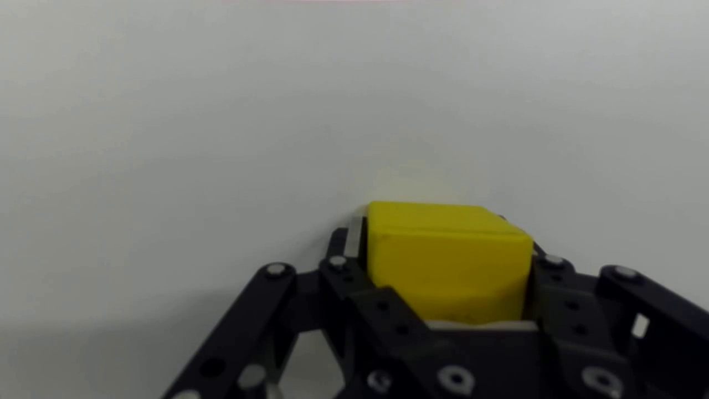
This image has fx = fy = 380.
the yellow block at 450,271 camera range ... 12.5 cm
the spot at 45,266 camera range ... 15.9 cm
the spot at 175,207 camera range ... 16.0 cm
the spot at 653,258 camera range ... 18.1 cm
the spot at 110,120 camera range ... 15.4 cm
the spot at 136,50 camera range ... 15.2 cm
